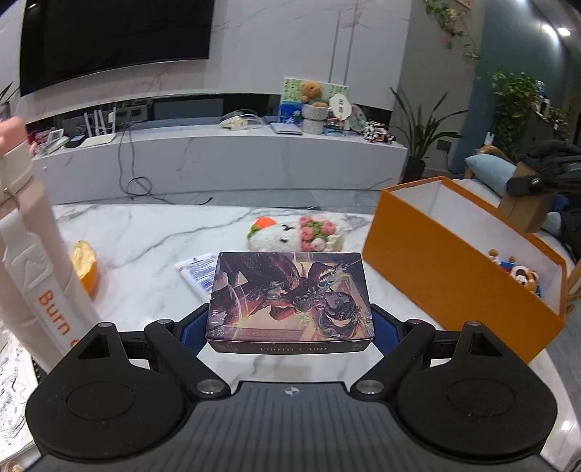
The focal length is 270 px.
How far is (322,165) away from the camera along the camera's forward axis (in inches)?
55.63

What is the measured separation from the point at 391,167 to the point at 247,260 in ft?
5.277

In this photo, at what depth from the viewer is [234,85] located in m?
1.261

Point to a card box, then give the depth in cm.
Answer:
(289, 299), 12.3 cm

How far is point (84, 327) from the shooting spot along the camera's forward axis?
0.140 metres

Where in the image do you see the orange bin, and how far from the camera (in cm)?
(447,268), 27.5 cm

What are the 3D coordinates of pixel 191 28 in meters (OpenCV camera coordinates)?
(-0.481, -1.033, 0.930)

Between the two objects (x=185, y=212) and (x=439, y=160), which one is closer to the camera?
(x=185, y=212)

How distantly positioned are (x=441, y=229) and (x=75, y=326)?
34.4 cm

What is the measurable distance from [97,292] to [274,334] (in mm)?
281

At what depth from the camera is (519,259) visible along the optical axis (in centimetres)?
34.2

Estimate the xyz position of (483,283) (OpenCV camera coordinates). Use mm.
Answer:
(207, 43, 238)

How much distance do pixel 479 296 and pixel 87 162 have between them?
5.030ft

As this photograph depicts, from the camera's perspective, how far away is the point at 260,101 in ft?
4.547

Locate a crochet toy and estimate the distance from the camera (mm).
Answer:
(296, 232), 311 mm

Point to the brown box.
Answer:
(525, 210)

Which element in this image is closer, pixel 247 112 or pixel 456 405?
pixel 456 405

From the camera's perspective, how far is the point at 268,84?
1.303 m

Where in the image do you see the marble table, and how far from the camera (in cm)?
[145,232], 37.7 cm

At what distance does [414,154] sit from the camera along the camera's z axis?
161.8 cm

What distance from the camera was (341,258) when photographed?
136mm

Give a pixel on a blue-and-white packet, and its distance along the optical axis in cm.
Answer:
[198,268], 31.5 cm

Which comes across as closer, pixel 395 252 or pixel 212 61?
pixel 395 252
